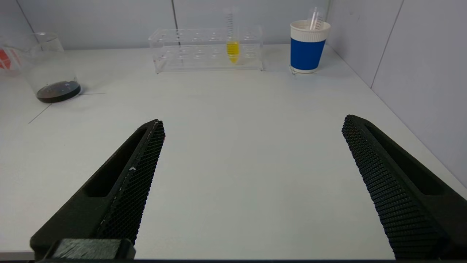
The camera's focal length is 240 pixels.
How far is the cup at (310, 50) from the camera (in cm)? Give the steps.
Physical size ≈ 8.8 cm
Edges: (310, 29), (310, 72)
Size in the image = 72 - 29 = 43 px
Distance from the camera = focal length × physical size / size in the image = 240 × 8.8 / 43 = 49.1 cm
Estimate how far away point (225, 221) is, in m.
0.231
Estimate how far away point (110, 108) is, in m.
0.407
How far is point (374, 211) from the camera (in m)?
0.235
